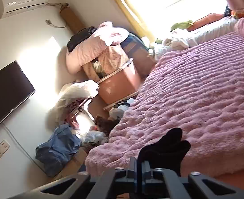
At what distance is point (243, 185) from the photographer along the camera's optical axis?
0.37 metres

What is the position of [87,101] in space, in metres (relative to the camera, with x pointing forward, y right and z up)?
(1.842, -0.387, -0.021)

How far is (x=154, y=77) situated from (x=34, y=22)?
1.82m

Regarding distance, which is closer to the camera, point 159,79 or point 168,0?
point 159,79

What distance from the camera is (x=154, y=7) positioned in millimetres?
2052

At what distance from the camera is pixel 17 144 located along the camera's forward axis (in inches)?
54.28

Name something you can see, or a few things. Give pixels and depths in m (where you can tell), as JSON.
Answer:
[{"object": "air conditioner", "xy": [21, 2], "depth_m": 1.648}, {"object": "black pants", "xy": [168, 147]}]

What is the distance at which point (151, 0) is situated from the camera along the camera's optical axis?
2036mm

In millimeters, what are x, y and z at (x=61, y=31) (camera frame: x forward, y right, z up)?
(2279, -925, 1054)

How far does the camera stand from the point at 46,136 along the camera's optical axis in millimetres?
1625

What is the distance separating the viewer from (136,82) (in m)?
2.10

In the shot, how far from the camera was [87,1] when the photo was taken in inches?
87.80

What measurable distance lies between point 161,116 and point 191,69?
62.7 cm

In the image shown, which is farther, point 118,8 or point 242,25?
point 118,8

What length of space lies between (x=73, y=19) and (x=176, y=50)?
1.64 meters

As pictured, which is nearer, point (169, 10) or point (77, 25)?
point (169, 10)

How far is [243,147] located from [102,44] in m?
1.63

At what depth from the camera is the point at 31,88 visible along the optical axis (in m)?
1.61
